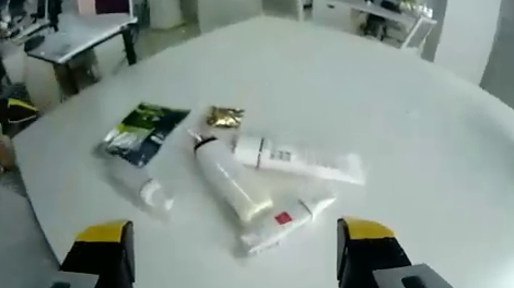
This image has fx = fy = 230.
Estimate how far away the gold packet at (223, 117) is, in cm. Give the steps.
Real span ≈ 6.1 cm
Endpoints: (207, 116), (241, 120)
Span in the image = √((241 − 207)² + (120 − 116)²) = 34 px
Depth = focal length × real span / span in the image = 230 × 6.1 / 34 = 41.3 cm
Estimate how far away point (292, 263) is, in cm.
20.8
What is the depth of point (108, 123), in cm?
40.7
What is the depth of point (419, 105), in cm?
45.0
